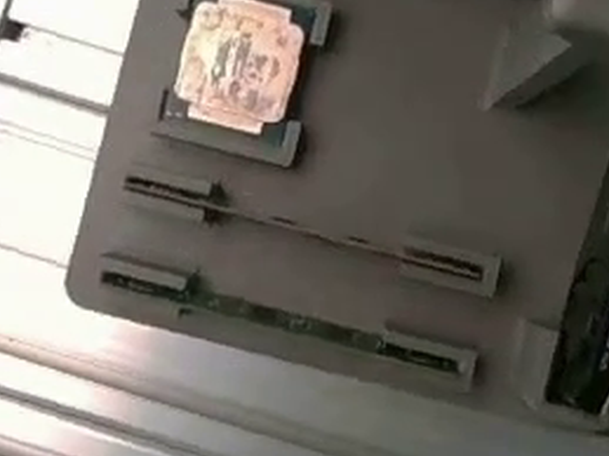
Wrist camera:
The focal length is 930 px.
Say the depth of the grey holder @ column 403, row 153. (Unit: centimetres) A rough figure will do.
About 36cm
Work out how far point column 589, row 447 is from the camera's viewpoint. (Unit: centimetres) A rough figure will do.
About 36cm
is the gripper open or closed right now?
Can't tell, no gripper fingers are clearly visible in the frame.
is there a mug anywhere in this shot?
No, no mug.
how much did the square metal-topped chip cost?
Can't tell its price from a photo.
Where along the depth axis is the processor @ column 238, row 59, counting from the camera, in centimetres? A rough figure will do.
About 35cm
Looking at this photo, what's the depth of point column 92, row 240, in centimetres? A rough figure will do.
About 37cm
